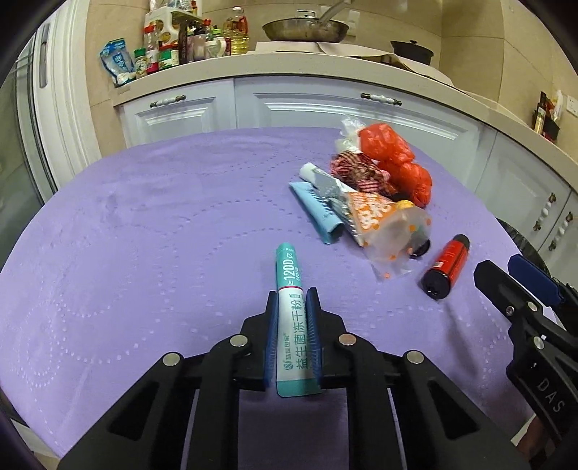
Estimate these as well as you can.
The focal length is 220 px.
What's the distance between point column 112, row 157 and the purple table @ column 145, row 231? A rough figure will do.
The real-world distance between point column 112, row 157 and the purple table @ column 145, row 231 is approximately 0.36 meters.
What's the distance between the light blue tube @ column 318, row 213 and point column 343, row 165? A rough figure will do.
The real-world distance between the light blue tube @ column 318, row 213 and point column 343, row 165 is approximately 0.08 meters.
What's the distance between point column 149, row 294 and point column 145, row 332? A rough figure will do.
The real-world distance between point column 149, row 294 and point column 145, row 332 is approximately 0.03 meters.
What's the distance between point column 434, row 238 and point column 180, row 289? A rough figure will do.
The real-world distance between point column 434, row 238 and point column 180, row 289 is approximately 0.21 meters.
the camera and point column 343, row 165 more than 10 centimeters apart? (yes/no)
yes
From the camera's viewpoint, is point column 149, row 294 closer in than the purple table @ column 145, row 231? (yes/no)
yes
